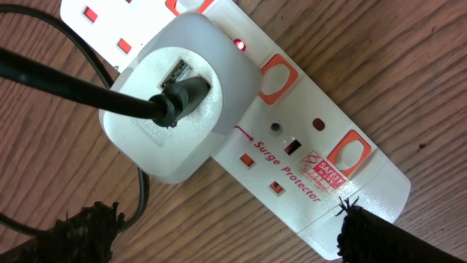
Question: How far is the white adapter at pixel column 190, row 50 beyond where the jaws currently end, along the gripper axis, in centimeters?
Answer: 1.5

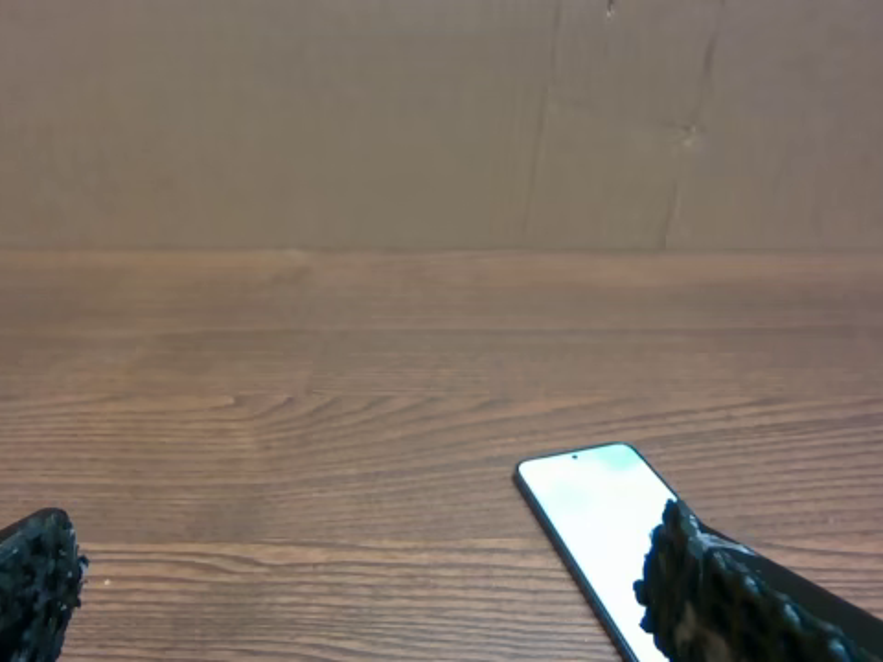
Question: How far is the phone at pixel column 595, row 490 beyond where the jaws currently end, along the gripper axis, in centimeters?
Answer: 17.9

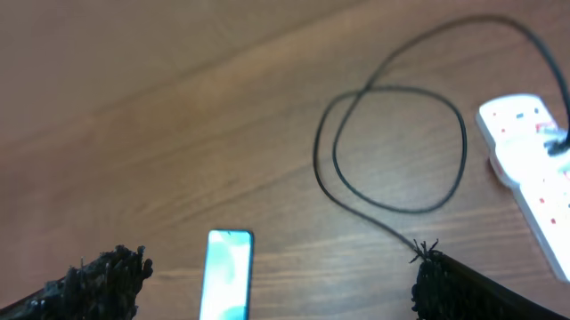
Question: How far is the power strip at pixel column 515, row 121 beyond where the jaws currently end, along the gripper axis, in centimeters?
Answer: 25.2

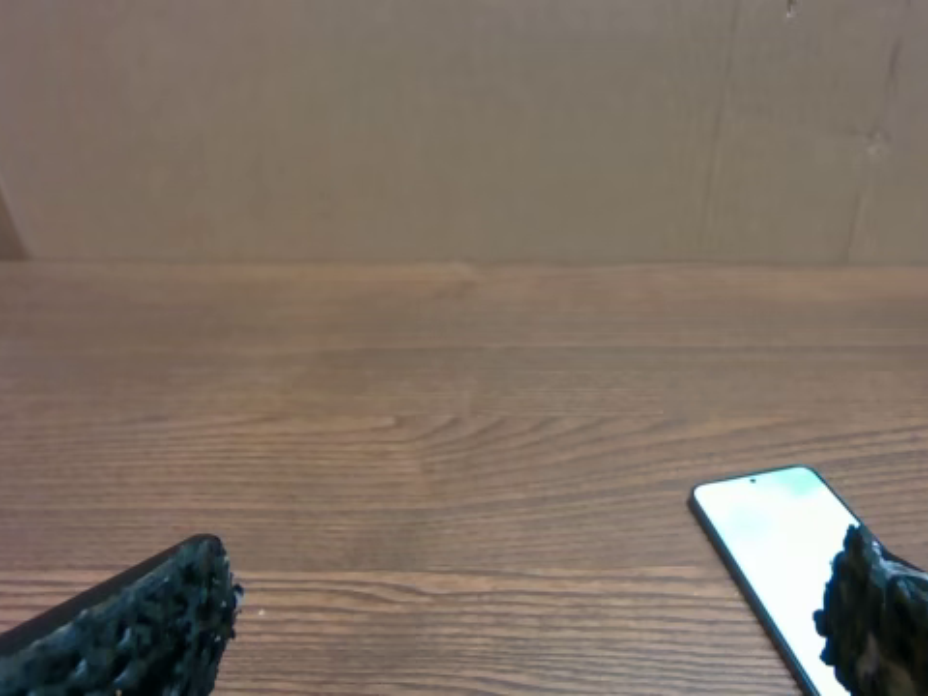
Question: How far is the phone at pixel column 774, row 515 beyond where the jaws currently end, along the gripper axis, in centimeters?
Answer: 17.9

